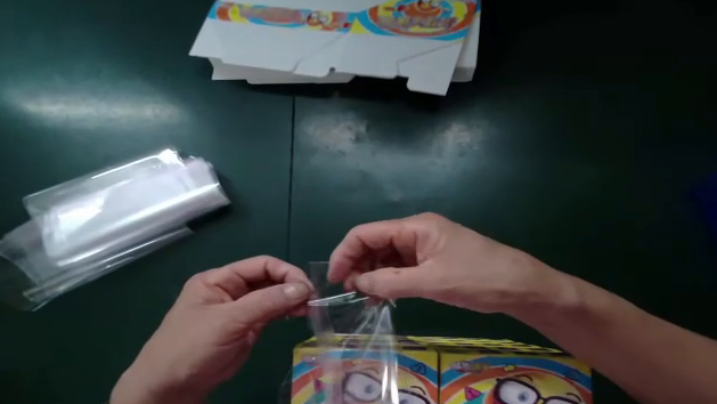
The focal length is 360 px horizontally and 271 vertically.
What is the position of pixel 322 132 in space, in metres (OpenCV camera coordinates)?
(-0.048, -0.114, 0.501)

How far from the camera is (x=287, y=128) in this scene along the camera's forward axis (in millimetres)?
508

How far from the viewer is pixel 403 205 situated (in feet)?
1.511

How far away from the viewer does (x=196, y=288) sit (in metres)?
0.192

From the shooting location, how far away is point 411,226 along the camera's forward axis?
0.201 m

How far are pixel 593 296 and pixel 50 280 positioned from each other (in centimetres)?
55.1

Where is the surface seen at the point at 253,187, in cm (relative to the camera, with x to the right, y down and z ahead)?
(-13.4, -2.3, 46.7)

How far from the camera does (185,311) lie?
0.179 meters

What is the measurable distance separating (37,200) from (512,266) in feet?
1.819

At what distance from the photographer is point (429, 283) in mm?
177

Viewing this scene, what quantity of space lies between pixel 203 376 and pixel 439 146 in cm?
42.7

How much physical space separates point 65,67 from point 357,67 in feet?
1.393

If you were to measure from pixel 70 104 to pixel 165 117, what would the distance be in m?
0.150

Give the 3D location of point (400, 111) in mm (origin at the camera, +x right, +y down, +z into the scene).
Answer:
(54, -151, 523)

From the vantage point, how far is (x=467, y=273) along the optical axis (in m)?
0.176

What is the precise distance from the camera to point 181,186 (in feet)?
1.455

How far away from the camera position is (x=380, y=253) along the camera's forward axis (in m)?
0.236

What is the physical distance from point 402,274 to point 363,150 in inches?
12.93
